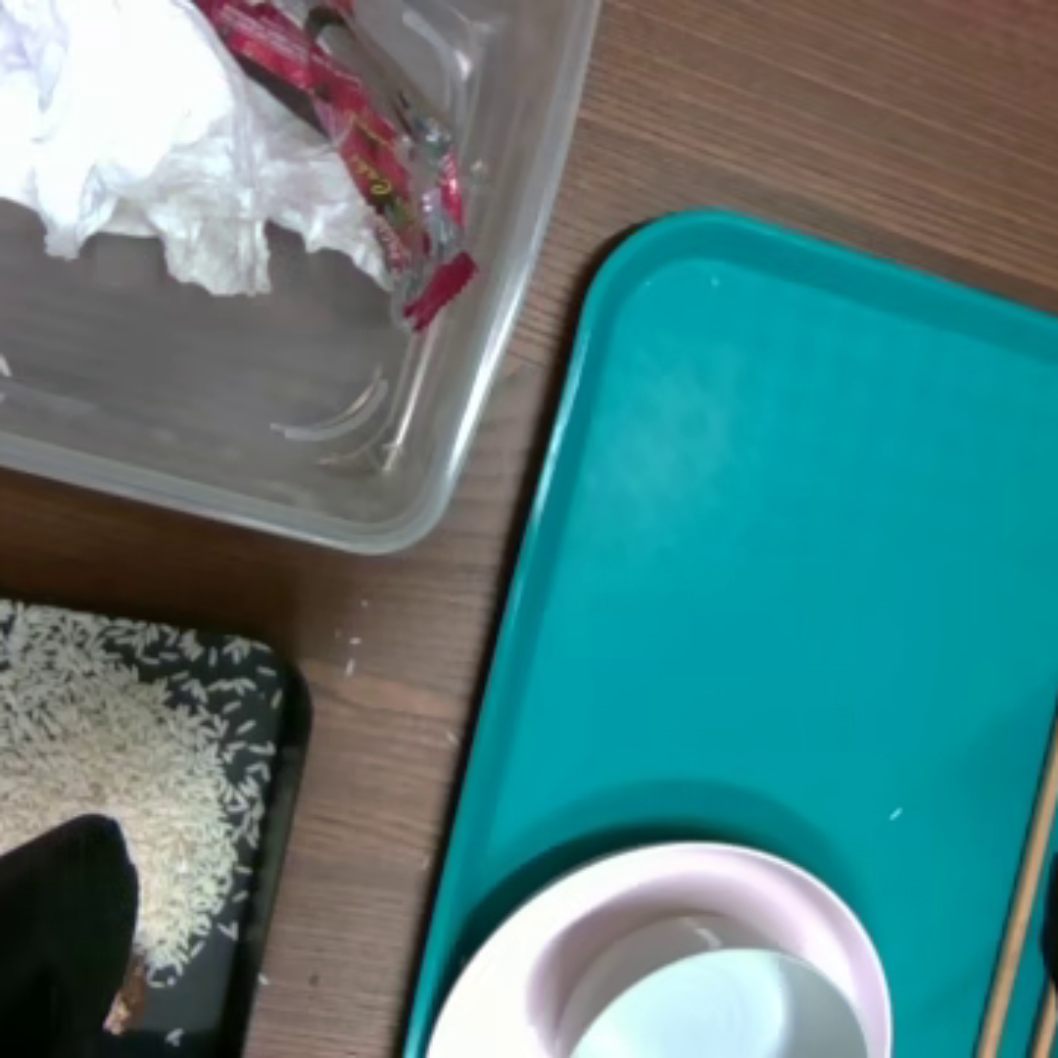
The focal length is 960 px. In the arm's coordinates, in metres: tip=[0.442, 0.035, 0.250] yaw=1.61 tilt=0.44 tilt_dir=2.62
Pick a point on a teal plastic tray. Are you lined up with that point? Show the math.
Teal plastic tray: pixel (856, 445)
Going straight down, the gripper lands at: (416, 560)
Error right in the picture ≈ 0.170 m
Error up in the picture ≈ 0.043 m
Picture right, in the arm's axes = (cos(yaw), sin(yaw)) = (cos(1.61), sin(1.61)) = (-0.039, 0.999)
Picture up, in the arm's axes = (-sin(yaw), cos(yaw)) = (-0.999, -0.039)
Move = error right * picture right + error up * picture up = 0.170 * (-0.039, 0.999) + 0.043 * (-0.999, -0.039) = (-0.050, 0.168) m
Target = tip + move = (0.442, 0.035) + (-0.050, 0.168) = (0.392, 0.203) m
Length of the move = sqrt((-0.050)^2 + 0.168^2) = 0.175 m
Lined up (within 0.02 m)? 0.175 >= 0.02, so no
